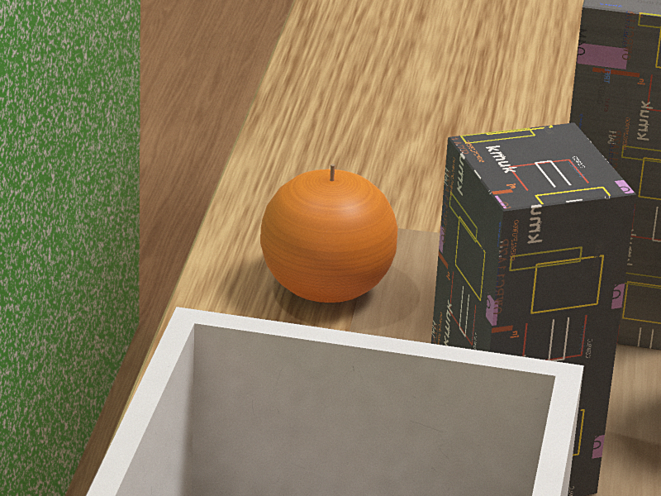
Estimate the distance between the camera and the box @ (537, 262). Measure in inches. Number only.
43.9

Estimate the distance between the camera and point (375, 418). Measure in inches. Number only.
44.0

Estimate the distance between the camera and point (522, 323). Measure in inches. Number only.
44.5

Estimate the distance between the camera and point (38, 256). Measure in inches. Number only.
81.5

Estimate the distance between the camera and point (600, 192). Measure in inches. Number only.
43.8

Estimate the distance between the camera and point (416, 334). Measure in inches. Number only.
52.4

